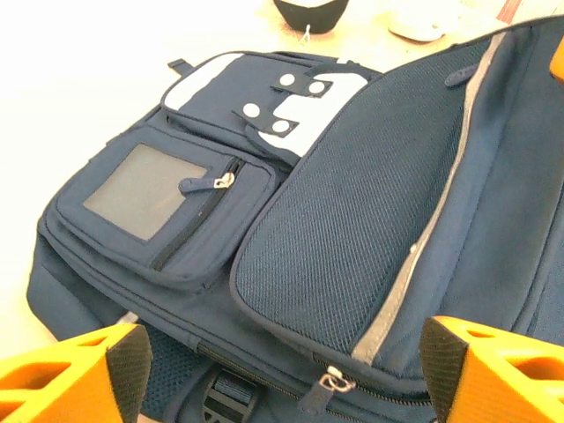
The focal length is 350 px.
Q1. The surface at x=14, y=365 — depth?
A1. around 6.9cm

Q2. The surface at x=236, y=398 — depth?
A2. around 20.6cm

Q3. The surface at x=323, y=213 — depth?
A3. around 21.3cm

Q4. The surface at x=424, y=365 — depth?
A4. around 9.2cm

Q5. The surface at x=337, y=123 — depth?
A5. around 25.8cm

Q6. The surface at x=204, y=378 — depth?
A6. around 21.6cm

